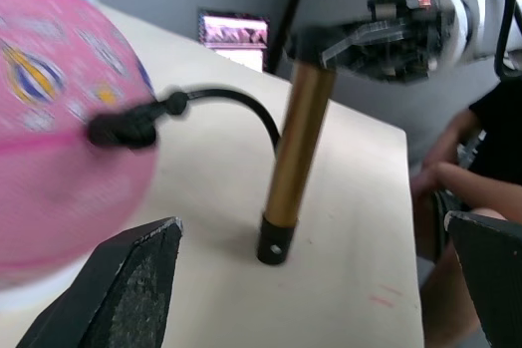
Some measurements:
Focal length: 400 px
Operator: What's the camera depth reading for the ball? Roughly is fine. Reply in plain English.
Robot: The depth is 6in.
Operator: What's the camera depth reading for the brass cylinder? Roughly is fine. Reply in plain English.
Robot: The depth is 9in.
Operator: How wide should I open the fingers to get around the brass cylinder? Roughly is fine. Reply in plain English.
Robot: Roughly 1in.
